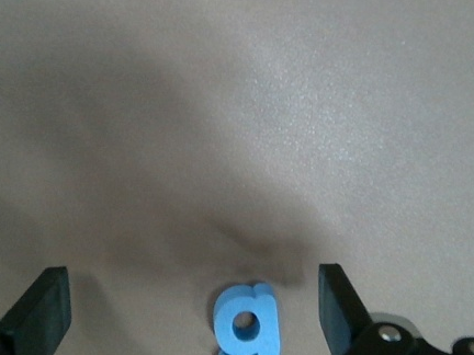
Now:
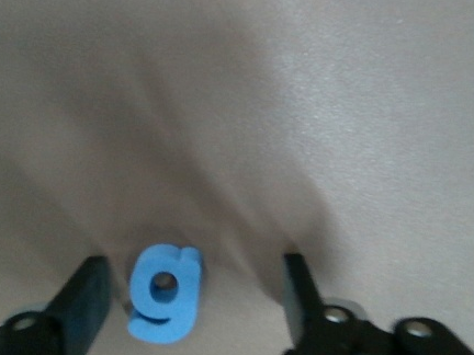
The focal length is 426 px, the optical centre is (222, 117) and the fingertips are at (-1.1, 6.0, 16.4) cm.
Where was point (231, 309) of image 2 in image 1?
[309, 332]
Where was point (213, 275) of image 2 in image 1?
[286, 304]
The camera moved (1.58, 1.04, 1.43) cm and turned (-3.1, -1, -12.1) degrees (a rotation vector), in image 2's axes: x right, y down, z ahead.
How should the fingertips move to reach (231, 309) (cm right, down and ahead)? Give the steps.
In image 1: (309, 332)
Lens distortion: small
With the camera's turn undone = (309, 332) rotated by (3.1, 1, 12.1) degrees = (271, 318)
Disparity in x = 271 - 231 = 40 px
Pixels from centre = 271 - 222 = 49 px
Depth = (focal length × move right - pixels from centre × move ahead) / disparity = (426 × 1.58 - 49 × 1.43) / 40 = (673.08 - 70.07) / 40 = 603.01 / 40 = 15.1 cm
Right of the camera = (x - centre x) × depth / focal length = (231 - 222) × 15.1 / 426 = 0.3 cm
Down from the camera = (y - centre y) × depth / focal length = (309 - 117) × 15.1 / 426 = 6.8 cm
Offset = (right, down, depth) - fingertips = (0.3, 6.8, 15.1) - (-1.1, 6.0, 16.4) = (1.4, 0.8, -1.3) cm
Would the fingertips close on that exact spot? yes
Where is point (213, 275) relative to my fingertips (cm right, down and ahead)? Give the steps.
In image 1: (286, 304)
Lens distortion: small
With the camera's turn undone = (286, 304) rotated by (3.1, 1, 12.1) degrees = (255, 287)
Disparity in x = 255 - 213 = 42 px
Pixels from centre = 255 - 222 = 33 px
Depth = (focal length × move right - pixels from centre × move ahead) / disparity = (426 × 1.58 - 33 × 1.43) / 42 = (673.08 - 47.19) / 42 = 625.89 / 42 = 14.9 cm
Right of the camera = (x - centre x) × depth / focal length = (213 - 222) × 14.9 / 426 = -0.3 cm
Down from the camera = (y - centre y) × depth / focal length = (275 - 117) × 14.9 / 426 = 5.5 cm
Offset = (right, down, depth) - fingertips = (-0.3, 5.5, 14.9) - (-1.1, 6.0, 16.4) = (0.8, -0.5, -1.5) cm
Would the fingertips close on that exact spot? yes
